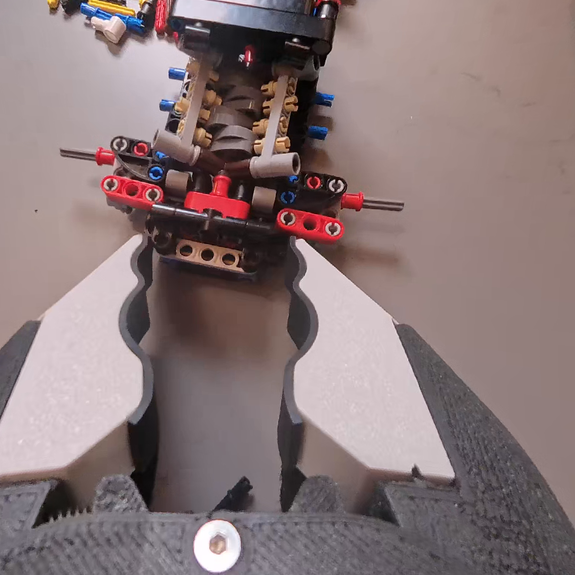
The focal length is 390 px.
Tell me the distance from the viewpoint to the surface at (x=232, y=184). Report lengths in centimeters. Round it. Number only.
15
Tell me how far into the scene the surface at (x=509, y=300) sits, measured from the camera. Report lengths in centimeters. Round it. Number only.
17
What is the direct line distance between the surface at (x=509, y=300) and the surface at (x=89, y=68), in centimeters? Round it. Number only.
21
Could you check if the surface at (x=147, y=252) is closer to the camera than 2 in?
No
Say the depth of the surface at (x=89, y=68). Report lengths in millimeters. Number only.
169
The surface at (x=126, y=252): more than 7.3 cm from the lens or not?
Yes
